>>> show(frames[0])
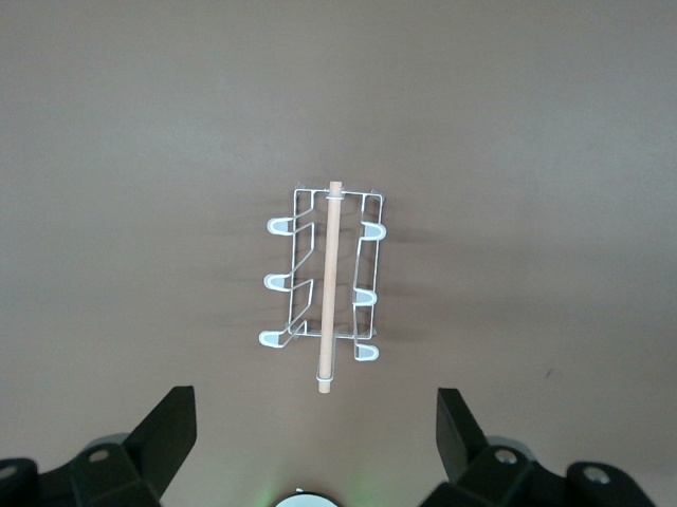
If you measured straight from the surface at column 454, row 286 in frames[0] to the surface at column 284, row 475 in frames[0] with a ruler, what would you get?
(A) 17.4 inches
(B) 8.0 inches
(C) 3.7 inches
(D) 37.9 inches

A

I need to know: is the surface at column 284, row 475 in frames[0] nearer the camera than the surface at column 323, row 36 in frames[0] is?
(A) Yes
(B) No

B

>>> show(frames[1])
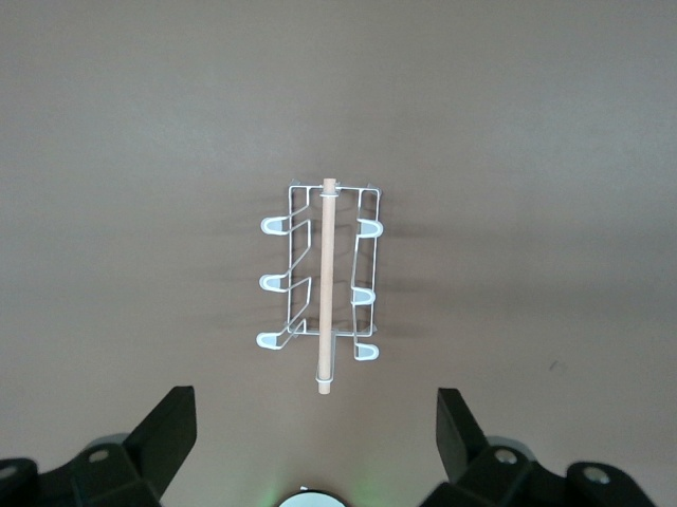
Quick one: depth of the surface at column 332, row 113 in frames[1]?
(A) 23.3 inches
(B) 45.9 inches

A

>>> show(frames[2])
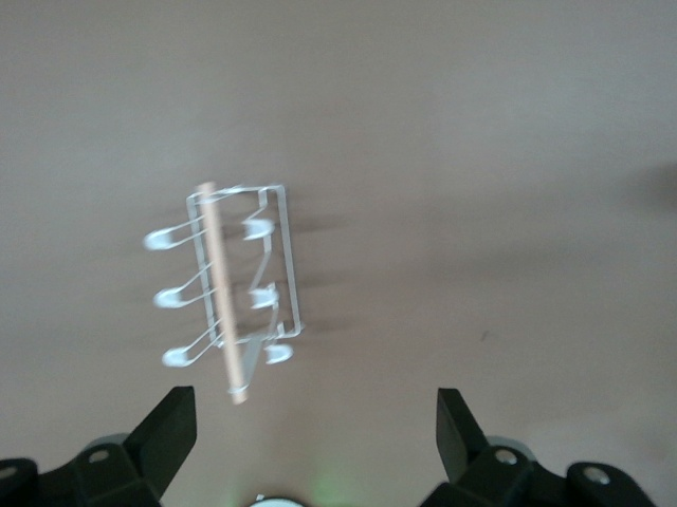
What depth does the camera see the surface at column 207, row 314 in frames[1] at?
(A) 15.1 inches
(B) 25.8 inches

B

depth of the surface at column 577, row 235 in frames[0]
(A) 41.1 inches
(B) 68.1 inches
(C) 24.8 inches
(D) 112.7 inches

C

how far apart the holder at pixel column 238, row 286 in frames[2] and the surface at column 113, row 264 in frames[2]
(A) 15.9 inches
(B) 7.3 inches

B

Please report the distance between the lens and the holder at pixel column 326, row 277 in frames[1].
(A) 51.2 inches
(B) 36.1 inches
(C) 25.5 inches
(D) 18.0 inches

D

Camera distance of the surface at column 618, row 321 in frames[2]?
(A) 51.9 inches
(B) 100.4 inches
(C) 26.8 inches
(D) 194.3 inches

C

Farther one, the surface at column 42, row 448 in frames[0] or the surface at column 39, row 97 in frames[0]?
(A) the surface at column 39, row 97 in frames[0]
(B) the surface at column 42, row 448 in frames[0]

B

